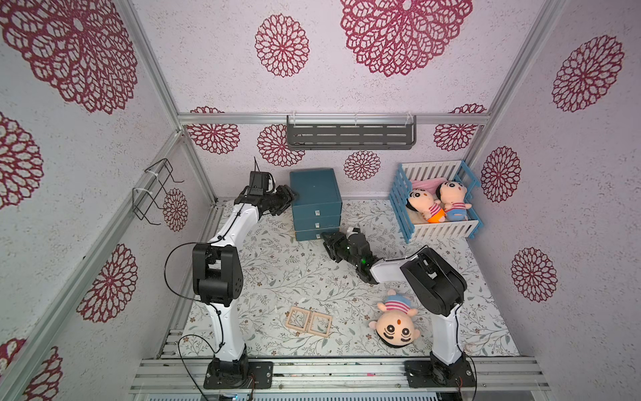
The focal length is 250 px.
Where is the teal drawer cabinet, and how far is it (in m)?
(317, 207), 0.939 m
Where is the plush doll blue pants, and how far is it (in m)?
(452, 194), 1.039 m
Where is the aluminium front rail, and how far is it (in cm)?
(343, 375), 76.8 cm
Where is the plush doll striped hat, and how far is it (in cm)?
(394, 326), 76.3 cm
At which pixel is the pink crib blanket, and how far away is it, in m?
(431, 184), 1.140 m
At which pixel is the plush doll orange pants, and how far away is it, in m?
(438, 216), 1.036 m
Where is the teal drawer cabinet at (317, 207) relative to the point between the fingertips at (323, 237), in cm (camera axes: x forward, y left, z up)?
-2.8, 2.1, 11.5
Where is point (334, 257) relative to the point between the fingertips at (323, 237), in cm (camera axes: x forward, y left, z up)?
-6.5, -4.0, -6.6
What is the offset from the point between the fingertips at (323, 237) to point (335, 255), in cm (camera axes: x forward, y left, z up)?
-7.3, -4.1, -5.9
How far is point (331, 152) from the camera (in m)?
1.10
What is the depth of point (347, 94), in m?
0.90
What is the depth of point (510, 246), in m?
0.90
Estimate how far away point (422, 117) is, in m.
0.94
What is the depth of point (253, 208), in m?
0.68
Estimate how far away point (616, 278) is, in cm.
57.5
